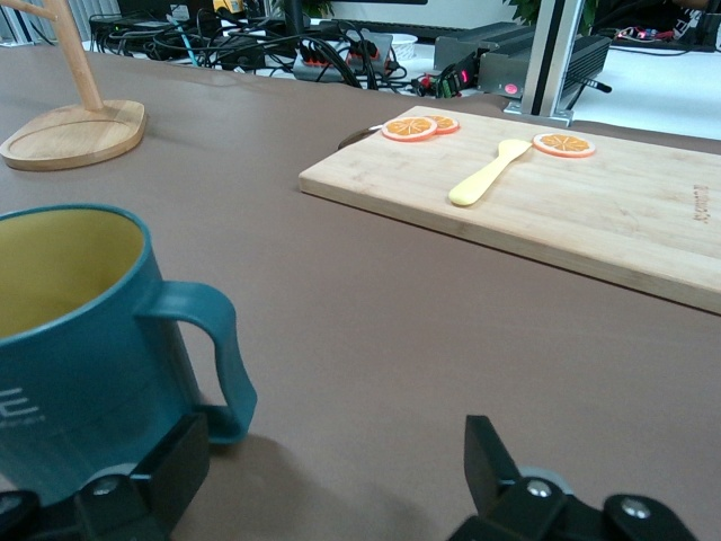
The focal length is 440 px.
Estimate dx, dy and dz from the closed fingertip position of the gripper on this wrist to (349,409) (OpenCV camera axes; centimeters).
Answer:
(0.4, 0.2, 4.5)

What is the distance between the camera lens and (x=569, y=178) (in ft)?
1.229

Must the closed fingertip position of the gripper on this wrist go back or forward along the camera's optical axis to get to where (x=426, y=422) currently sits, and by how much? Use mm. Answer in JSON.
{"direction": "forward", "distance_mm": 39}

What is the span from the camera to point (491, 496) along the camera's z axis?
0.117 meters

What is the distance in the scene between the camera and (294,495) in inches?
6.96

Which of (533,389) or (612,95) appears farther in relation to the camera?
(612,95)

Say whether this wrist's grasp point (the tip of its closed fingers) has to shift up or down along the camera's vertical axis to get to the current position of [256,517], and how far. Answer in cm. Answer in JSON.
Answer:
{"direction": "down", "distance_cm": 3.3}

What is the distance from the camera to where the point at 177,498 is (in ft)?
0.426

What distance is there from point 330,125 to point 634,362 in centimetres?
42.4

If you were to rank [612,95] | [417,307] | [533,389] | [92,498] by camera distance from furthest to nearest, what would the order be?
[612,95]
[417,307]
[533,389]
[92,498]

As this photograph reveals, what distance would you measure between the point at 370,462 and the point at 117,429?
0.099 metres

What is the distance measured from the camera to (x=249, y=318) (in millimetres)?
262

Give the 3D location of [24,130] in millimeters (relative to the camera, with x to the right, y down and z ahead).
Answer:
(-396, -169, 505)

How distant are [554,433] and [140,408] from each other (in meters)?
0.174

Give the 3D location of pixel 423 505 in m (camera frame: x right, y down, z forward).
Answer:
(0.024, 0.092, 0.173)

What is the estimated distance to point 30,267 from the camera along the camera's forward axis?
0.578 ft

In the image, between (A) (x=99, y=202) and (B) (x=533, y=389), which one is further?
(A) (x=99, y=202)

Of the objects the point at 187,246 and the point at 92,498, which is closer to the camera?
the point at 92,498

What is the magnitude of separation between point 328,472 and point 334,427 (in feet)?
0.072

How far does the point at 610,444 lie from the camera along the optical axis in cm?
19.3

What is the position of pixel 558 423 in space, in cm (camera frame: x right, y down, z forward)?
(9.0, 6.9, 20.2)

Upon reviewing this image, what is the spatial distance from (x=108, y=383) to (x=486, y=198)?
11.33 inches

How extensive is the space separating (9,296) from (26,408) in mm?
70

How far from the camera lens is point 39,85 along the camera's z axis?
71.8 centimetres

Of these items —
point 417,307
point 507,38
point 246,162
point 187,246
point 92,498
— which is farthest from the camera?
point 507,38

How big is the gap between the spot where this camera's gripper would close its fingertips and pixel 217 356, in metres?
0.054

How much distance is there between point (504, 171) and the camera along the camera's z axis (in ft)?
1.261
